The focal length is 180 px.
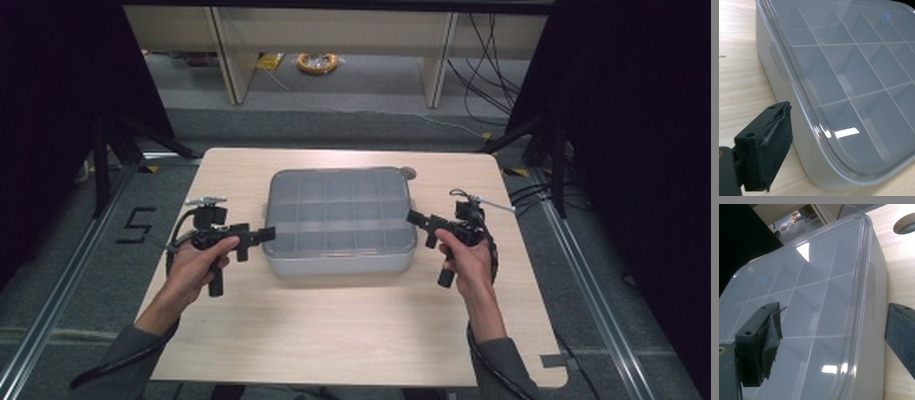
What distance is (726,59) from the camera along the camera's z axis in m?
0.23

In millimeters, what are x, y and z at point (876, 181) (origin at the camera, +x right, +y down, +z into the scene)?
(43, 61, 123)

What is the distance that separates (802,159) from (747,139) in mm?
126

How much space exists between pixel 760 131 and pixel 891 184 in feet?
0.69

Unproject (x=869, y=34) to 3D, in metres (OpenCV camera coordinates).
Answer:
(0.075, -0.091, 0.246)

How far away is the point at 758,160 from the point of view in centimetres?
6.7

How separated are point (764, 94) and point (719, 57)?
0.07 metres

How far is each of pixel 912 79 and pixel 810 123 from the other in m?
0.17

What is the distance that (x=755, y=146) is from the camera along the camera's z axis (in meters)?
0.07

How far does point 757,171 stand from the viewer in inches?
2.69

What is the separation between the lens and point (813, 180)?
17.9cm

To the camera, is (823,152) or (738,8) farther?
(738,8)

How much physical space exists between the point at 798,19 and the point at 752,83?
0.309 ft

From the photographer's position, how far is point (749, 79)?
0.751ft

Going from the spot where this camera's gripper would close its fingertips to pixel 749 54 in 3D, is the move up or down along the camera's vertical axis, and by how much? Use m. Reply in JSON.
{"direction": "up", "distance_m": 0.065}

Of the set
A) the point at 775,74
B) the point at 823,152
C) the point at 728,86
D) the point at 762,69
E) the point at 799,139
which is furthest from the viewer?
the point at 762,69

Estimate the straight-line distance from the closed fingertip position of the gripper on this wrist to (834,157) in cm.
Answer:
3.9

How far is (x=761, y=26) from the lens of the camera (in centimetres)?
19.3

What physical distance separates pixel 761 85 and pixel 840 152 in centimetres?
14.6

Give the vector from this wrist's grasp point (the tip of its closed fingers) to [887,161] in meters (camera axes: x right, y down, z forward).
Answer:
(0.029, 0.042, 0.021)

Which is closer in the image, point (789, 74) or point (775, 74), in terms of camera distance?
point (789, 74)

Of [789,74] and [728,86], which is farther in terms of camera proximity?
[728,86]

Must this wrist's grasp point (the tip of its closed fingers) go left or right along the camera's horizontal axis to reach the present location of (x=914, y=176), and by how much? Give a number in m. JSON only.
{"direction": "right", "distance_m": 0.110}

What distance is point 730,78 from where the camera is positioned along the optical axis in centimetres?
22.2

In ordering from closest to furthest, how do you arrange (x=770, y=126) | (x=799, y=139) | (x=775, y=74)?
1. (x=770, y=126)
2. (x=799, y=139)
3. (x=775, y=74)

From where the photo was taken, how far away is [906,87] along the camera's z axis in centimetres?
21.5

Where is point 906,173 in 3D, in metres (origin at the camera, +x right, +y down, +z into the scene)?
(0.123, 0.105, 0.229)
